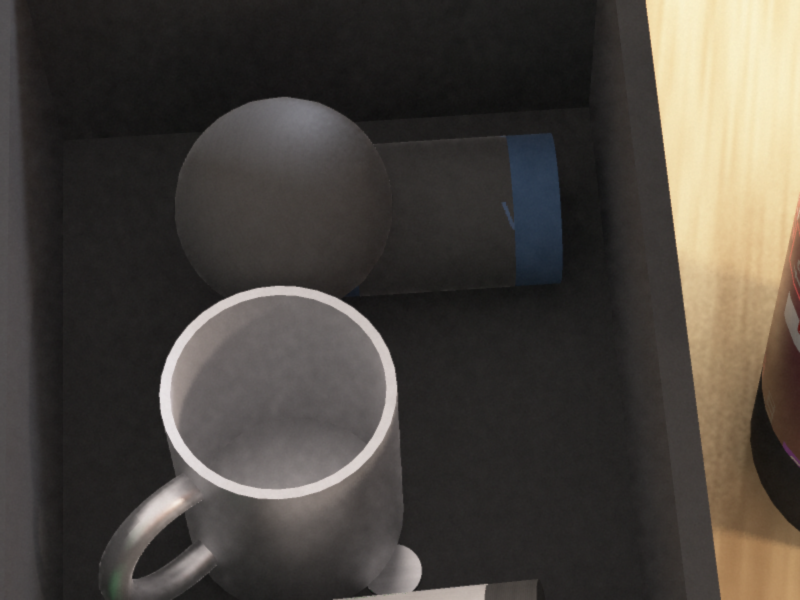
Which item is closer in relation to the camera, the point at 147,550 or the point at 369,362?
the point at 369,362

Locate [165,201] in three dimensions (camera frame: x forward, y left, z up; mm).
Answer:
(905, 80, 34)

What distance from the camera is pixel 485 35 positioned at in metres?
0.876

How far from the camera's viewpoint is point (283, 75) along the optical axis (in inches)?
35.03

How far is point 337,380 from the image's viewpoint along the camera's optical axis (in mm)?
827

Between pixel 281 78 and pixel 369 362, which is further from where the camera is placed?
pixel 281 78

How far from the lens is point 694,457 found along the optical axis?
0.727 metres

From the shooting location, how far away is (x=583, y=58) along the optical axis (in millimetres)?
892

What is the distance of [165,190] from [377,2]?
0.107 m

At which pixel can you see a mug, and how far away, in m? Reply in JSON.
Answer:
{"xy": [272, 427], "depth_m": 0.857}

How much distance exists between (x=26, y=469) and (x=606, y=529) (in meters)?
0.190

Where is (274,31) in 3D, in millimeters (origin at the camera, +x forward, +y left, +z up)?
(866, 41, 87)

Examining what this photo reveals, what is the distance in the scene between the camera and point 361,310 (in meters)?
0.883

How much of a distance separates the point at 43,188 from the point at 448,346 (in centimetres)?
14.2

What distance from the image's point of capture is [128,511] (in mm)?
851

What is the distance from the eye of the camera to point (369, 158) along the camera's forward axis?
800mm
